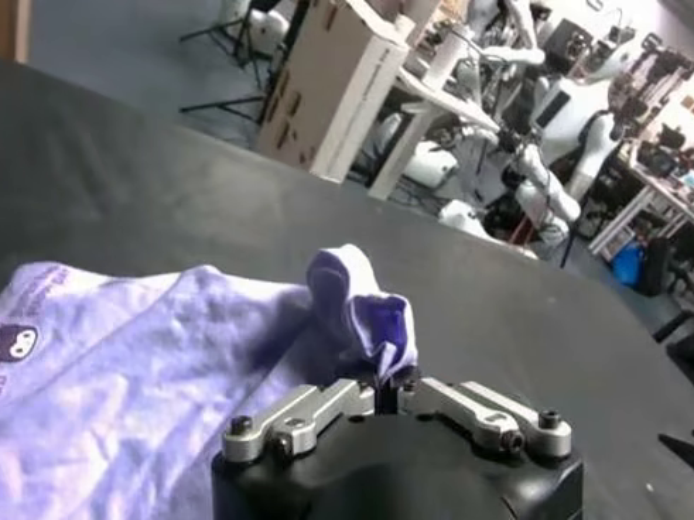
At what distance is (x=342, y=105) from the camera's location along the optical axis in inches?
48.93

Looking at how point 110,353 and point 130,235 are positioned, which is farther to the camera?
point 130,235

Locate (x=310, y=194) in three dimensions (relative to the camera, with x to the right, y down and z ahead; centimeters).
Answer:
(-4.2, -7.7, 54.5)

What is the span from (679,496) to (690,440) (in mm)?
131

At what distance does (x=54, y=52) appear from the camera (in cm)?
212.6

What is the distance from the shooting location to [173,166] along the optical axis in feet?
1.500

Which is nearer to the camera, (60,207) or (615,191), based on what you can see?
(60,207)

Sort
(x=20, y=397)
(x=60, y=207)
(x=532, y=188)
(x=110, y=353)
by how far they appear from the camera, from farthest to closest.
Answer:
(x=532, y=188) > (x=60, y=207) > (x=110, y=353) > (x=20, y=397)

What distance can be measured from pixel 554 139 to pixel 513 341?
5.482 feet

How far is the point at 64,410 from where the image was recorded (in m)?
0.232

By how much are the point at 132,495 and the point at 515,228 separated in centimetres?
224.0

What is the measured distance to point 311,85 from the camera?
58.82 inches

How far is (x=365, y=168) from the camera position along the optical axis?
2601mm

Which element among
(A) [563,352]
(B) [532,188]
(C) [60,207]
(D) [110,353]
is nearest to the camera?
(D) [110,353]

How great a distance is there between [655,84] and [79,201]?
9.070 feet

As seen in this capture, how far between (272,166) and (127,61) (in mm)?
2309

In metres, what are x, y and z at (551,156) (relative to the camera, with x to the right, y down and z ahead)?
(0.888, -0.449, 1.973)

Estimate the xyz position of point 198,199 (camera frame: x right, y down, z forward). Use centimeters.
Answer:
(-13.8, -5.6, 43.7)

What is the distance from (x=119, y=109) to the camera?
0.483m

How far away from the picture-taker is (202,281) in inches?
12.10

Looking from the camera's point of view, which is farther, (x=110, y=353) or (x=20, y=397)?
(x=110, y=353)

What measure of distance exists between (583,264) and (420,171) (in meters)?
1.523

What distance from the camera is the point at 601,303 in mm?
759
